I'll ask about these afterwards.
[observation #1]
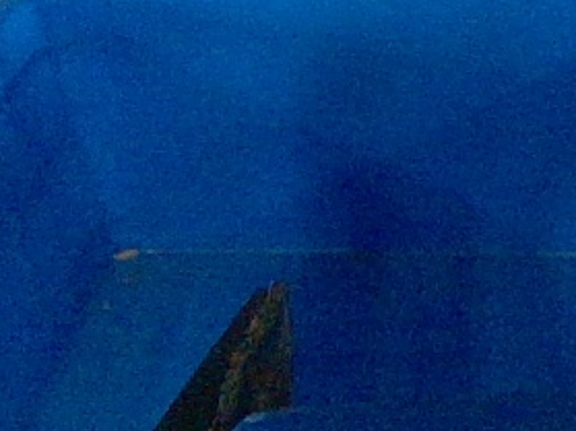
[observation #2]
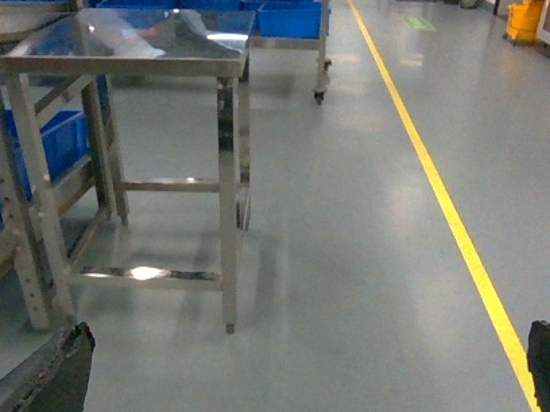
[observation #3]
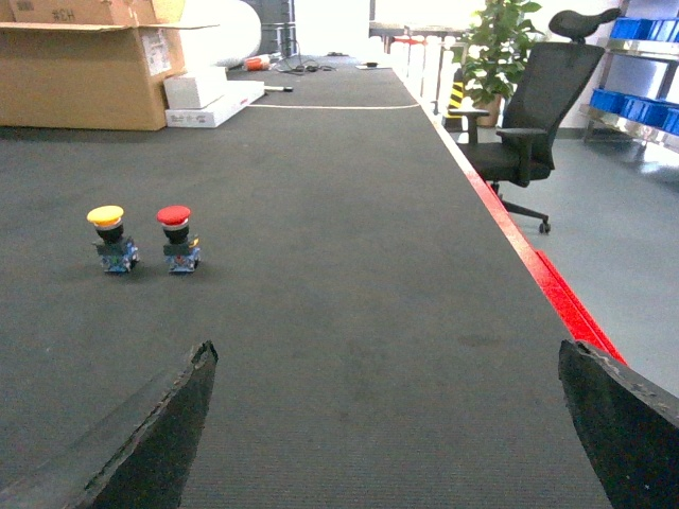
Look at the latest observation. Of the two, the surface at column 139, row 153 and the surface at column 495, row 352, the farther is the surface at column 139, row 153.
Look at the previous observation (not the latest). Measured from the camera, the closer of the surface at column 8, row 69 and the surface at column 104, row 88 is the surface at column 8, row 69.
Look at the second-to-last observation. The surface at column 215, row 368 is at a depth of 56.5in.
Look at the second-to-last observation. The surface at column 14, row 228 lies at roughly 52.8in from the camera.
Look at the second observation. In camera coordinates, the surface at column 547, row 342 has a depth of 3.8in.
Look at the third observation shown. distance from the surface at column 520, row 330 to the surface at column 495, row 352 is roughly 2.0in
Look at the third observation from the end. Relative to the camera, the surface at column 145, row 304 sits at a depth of 17.0in.
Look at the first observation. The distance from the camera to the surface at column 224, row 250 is 17.7in.
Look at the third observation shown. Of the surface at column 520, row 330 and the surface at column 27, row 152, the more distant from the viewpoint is the surface at column 27, row 152.
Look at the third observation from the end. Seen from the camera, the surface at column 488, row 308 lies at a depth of 15.8in.
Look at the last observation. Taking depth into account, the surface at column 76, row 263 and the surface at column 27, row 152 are 24.1in apart.
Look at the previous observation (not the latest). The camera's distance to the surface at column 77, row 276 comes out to 58.0in.
